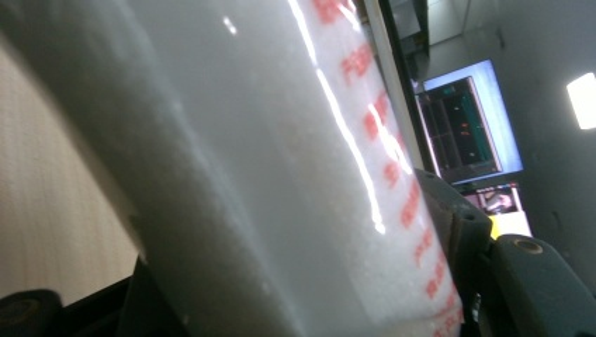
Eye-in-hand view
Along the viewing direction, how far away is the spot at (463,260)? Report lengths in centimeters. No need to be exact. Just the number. 7
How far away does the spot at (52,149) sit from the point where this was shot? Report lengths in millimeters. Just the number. 153
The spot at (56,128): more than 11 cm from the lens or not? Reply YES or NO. YES
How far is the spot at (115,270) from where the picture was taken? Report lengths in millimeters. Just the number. 167
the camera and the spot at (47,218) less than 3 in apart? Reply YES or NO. NO
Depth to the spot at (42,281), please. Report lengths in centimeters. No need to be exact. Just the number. 14
